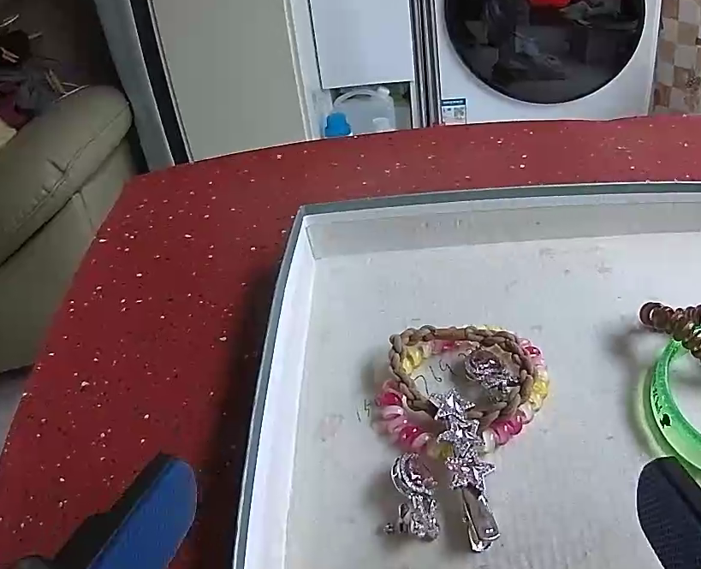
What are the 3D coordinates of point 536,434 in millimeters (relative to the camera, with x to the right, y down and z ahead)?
(72, 59, 192)

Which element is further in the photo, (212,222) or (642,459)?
(212,222)

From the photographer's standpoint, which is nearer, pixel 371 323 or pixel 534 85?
pixel 371 323

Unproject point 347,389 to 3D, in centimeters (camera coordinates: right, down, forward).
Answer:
(-0.2, 4.5, 22.6)

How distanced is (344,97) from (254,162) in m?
0.952

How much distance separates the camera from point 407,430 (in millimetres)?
196

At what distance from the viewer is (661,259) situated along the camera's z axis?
0.257m

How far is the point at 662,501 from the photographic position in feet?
0.283

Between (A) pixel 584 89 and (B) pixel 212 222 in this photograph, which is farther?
(A) pixel 584 89

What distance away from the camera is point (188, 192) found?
40.2cm

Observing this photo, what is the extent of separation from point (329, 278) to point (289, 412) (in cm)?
8.9

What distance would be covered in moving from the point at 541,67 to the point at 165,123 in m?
0.873

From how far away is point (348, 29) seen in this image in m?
1.163

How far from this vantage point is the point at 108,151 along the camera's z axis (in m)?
0.878

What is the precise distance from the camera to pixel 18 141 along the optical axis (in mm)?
772

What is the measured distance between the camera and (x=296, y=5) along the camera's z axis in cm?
92.8

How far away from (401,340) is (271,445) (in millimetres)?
70
